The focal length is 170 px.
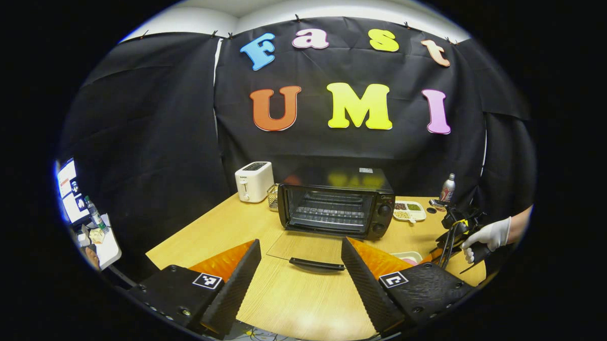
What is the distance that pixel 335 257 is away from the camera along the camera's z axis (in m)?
0.368

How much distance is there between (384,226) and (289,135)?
69.6 centimetres

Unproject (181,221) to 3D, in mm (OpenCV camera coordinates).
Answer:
(-722, 333, 712)

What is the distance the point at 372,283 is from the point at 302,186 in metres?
0.371

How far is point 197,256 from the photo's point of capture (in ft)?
1.138

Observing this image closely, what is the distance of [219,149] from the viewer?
36.46 inches

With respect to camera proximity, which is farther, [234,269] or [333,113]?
[333,113]

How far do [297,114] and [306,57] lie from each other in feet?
1.341

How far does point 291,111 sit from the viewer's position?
834mm

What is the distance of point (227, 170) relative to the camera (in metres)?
0.987

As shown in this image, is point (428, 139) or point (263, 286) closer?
point (263, 286)

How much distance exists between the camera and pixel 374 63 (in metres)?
0.636

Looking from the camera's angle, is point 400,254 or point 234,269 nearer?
point 234,269

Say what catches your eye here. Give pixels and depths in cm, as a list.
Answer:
- white toaster (253, 181): 65.1 cm
- wooden table (295, 292): 26.0 cm
- oven (337, 202): 56.8 cm

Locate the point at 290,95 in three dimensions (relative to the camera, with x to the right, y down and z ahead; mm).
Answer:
(-74, -470, 805)

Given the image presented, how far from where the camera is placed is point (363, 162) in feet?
2.626

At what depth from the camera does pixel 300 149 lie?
87.5 cm

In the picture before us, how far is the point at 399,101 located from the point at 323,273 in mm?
913
